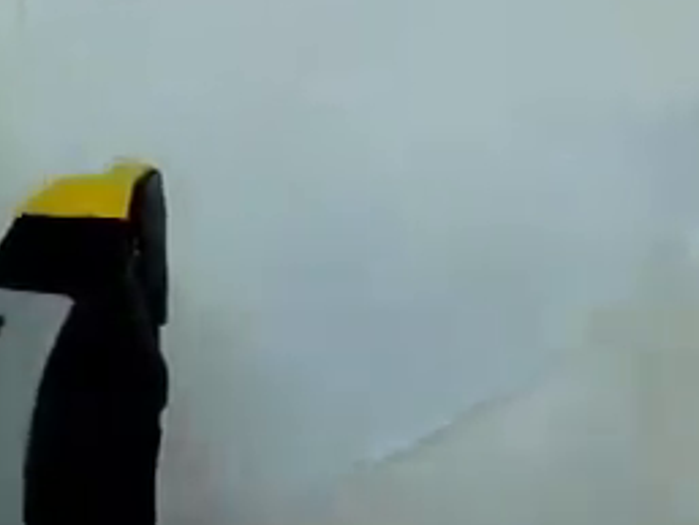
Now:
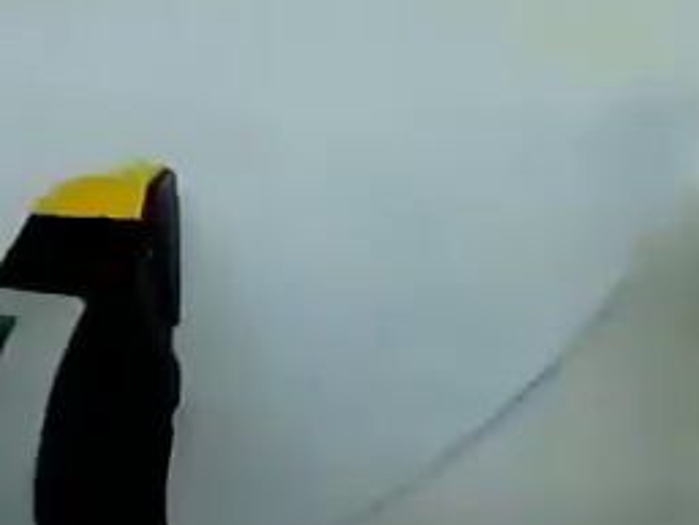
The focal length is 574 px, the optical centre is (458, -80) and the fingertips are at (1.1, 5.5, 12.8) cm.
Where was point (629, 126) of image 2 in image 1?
[687, 132]
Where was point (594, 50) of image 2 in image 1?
[668, 60]
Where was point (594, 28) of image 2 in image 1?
[671, 40]
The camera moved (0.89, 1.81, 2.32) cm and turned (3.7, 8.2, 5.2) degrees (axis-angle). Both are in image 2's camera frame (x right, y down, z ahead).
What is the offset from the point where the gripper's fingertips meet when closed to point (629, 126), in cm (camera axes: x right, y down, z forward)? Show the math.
In image 1: (687, 132)
Lens distortion: too large to triangulate
Depth by eye ≈ 13.9 cm
Right of the camera ≈ 4.5 cm
Down from the camera ≈ 5.4 cm
Offset = (right, down, depth) − fingertips = (4.5, 5.4, 13.9) − (1.1, 5.5, 12.8) = (3.4, -0.1, 1.1) cm
If I closed now, would that point be between the fingertips? maybe
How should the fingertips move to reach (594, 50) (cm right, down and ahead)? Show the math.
In image 1: (668, 60)
Lens distortion: too large to triangulate
Depth by eye ≈ 17.1 cm
Right of the camera ≈ 4.2 cm
Down from the camera ≈ 4.0 cm
Offset = (right, down, depth) − fingertips = (4.2, 4.0, 17.1) − (1.1, 5.5, 12.8) = (3.1, -1.5, 4.3) cm
If I closed now, would that point be between the fingertips? no
